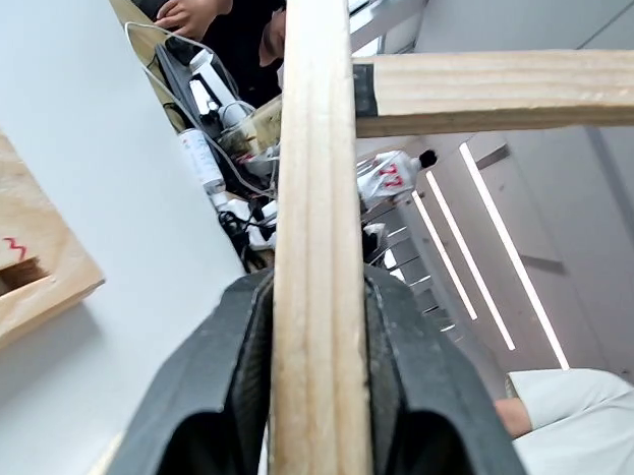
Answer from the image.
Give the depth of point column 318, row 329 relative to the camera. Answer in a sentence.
Seen from the camera, point column 318, row 329 lies at a depth of 7.2 cm.
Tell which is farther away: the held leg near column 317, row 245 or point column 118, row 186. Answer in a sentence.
Seen from the camera, of the held leg near column 317, row 245 and point column 118, row 186 the further one is point column 118, row 186.
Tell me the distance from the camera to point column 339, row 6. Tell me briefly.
The depth at point column 339, row 6 is 11.3 cm.
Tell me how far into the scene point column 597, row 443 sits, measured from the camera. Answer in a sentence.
The estimated depth of point column 597, row 443 from the camera is 72.0 cm.
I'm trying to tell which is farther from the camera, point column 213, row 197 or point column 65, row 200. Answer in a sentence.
Out of point column 213, row 197 and point column 65, row 200, the one further from the camera is point column 213, row 197.
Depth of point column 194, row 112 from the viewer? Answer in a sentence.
From the look of it, point column 194, row 112 is 58.7 cm from the camera.
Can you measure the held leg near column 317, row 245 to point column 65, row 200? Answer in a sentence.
The distance of the held leg near column 317, row 245 from point column 65, row 200 is about 25.8 cm.
